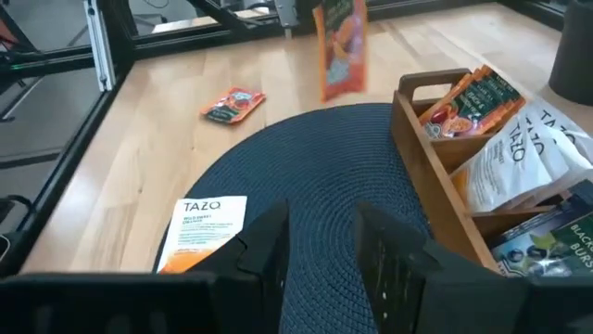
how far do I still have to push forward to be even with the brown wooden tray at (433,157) Roughly 13.0 cm
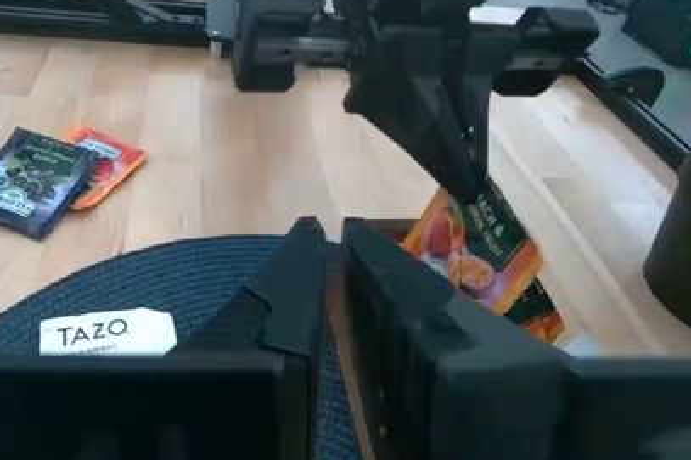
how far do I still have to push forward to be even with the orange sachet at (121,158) Roughly 27.7 cm
